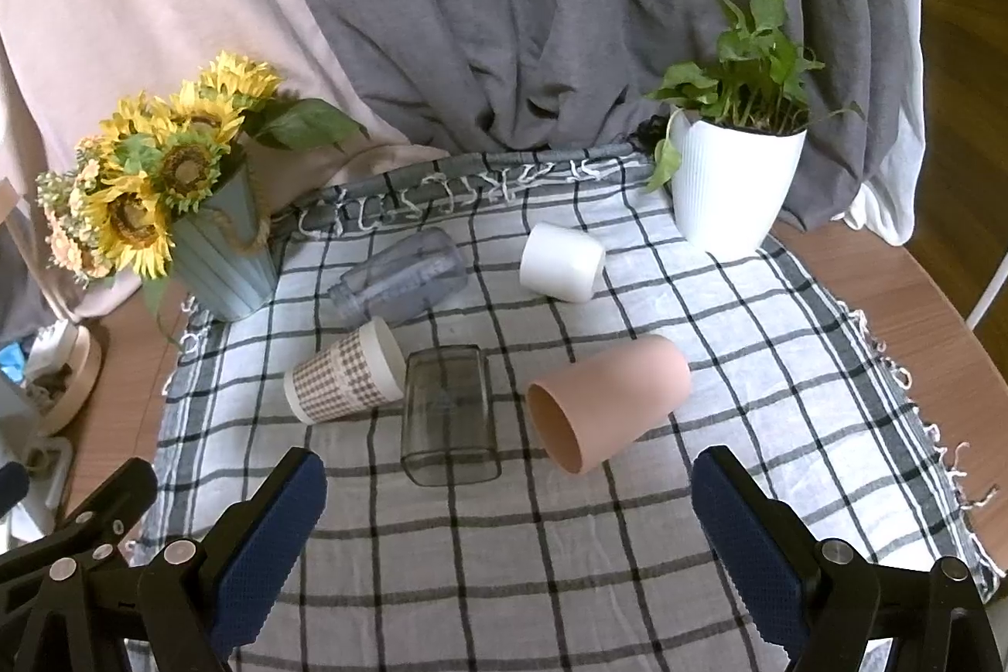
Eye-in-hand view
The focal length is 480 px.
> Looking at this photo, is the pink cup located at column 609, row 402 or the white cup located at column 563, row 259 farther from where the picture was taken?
The white cup, I'd say.
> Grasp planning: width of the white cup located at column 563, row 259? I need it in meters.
0.072 meters
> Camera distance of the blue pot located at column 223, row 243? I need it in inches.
Close to 16.2 inches.
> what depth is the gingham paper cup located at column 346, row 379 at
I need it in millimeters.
The depth is 348 millimeters.
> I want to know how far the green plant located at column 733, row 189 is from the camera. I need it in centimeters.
40.2 centimeters or so.
